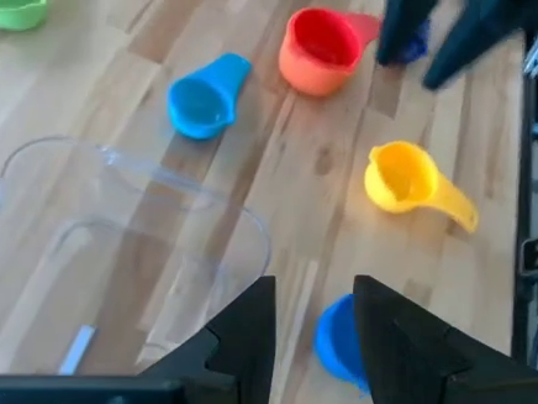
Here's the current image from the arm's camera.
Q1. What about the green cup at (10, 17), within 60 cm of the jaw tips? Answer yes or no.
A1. Yes.

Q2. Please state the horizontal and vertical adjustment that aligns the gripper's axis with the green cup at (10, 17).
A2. Left by 25.8 cm / up by 11.0 cm.

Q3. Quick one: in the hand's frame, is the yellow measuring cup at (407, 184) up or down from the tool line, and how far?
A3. Down by 5.1 cm.

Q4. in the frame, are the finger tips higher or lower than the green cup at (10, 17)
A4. Lower.

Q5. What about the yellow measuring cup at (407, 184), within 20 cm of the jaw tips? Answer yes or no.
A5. No.

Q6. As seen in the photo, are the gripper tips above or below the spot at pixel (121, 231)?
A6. Below.

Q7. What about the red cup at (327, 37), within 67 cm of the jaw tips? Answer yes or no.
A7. Yes.

